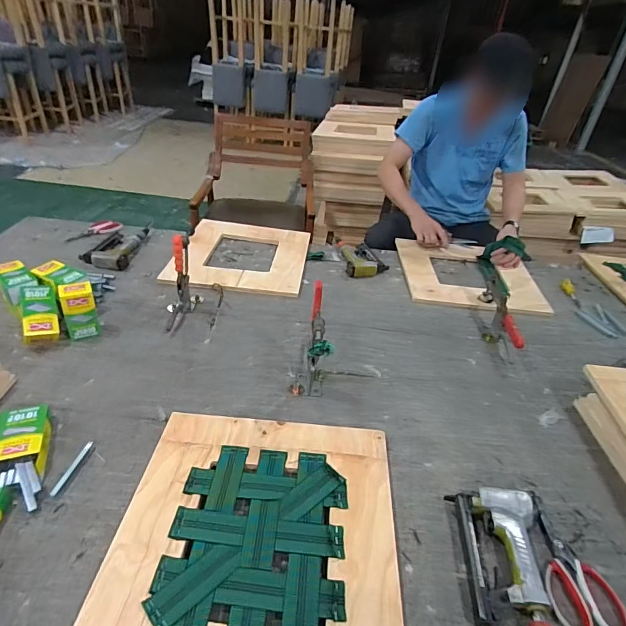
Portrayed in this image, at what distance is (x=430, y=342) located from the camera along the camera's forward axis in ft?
3.366

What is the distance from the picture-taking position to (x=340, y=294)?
118.1cm

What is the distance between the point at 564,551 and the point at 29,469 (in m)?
0.840

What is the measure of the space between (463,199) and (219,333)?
1.158m

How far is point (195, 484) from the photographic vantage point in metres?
0.659

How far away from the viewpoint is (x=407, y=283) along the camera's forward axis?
50.32 inches

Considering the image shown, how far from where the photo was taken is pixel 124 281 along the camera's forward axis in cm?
114.5

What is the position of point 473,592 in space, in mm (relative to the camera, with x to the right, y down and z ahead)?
(218, 380, 559)

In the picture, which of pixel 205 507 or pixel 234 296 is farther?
pixel 234 296

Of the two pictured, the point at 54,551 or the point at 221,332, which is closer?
the point at 54,551

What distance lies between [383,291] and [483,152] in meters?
0.764

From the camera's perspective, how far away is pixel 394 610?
1.758 feet

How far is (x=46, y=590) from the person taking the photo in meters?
0.538

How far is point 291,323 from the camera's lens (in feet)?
3.510

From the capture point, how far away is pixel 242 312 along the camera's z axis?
108.8cm

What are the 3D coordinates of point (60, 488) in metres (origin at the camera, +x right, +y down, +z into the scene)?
(-0.397, 0.275, 0.646)

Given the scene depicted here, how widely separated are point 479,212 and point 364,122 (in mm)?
1002

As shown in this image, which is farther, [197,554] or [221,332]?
[221,332]

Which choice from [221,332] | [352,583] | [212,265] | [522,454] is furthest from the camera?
[212,265]

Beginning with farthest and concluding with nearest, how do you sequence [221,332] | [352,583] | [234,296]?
[234,296] → [221,332] → [352,583]

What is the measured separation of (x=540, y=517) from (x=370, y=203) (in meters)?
1.837

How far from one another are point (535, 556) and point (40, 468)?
0.787 m

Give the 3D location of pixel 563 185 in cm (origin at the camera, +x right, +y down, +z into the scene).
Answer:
(145.3, -73.6, 238.3)
